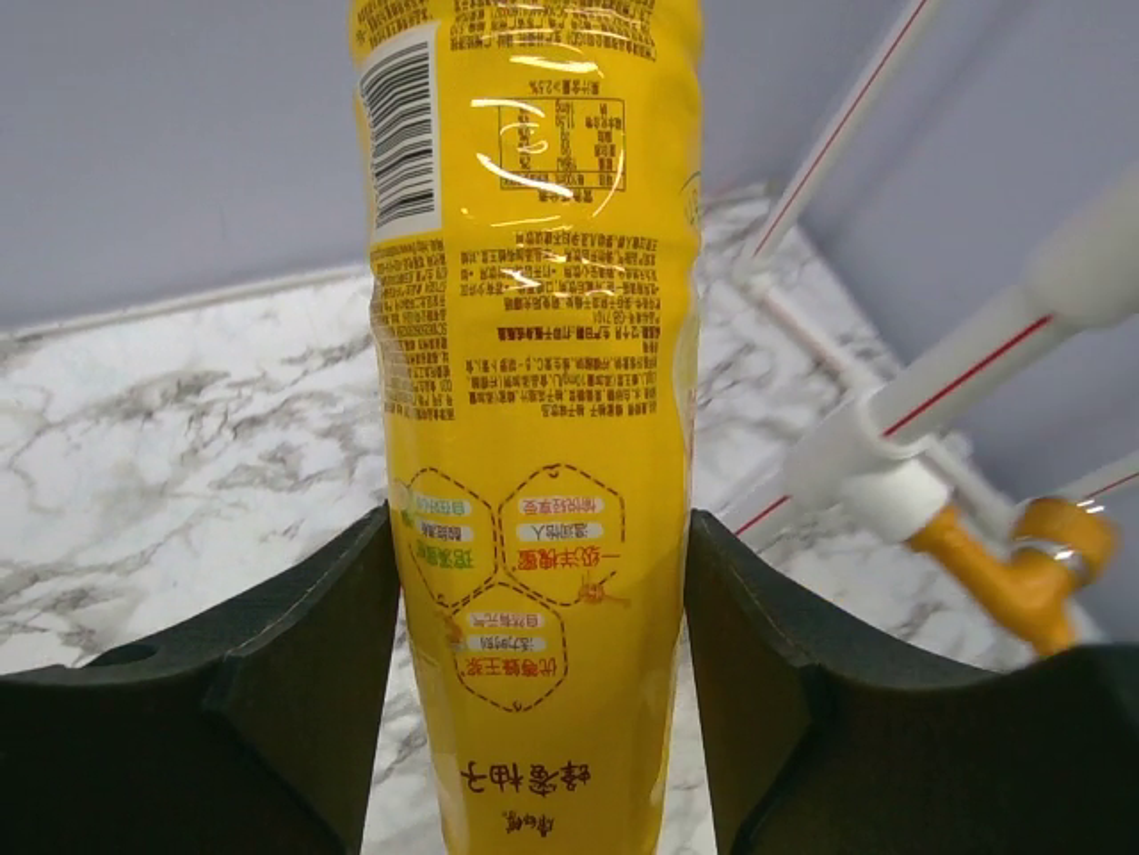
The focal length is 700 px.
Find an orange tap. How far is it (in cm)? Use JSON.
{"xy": [1061, 544], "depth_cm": 30.2}
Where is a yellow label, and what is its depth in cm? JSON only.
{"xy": [531, 129], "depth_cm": 10.5}
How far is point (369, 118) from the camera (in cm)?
11.7
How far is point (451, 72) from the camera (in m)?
0.106
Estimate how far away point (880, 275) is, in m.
0.827
